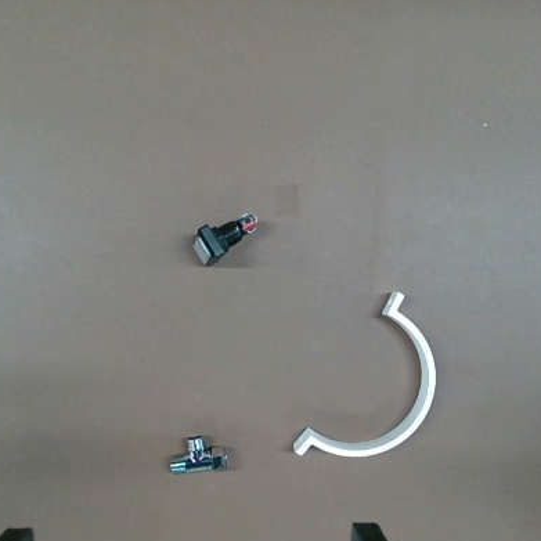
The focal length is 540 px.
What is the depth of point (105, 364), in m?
0.57
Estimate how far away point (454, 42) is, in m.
0.54
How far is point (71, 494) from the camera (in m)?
0.58
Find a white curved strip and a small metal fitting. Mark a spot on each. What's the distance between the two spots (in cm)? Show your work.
White curved strip: at (406, 429), depth ≈ 55.3 cm
Small metal fitting: at (202, 460), depth ≈ 56.0 cm
Offset in the image plane ≈ 21.3 cm
Depth offset = 56.0 - 55.3 = 0.7 cm
Total distance = √(offset in the image plane² + depth offset²) = √(21.3² + 0.7²) = 21.3 cm
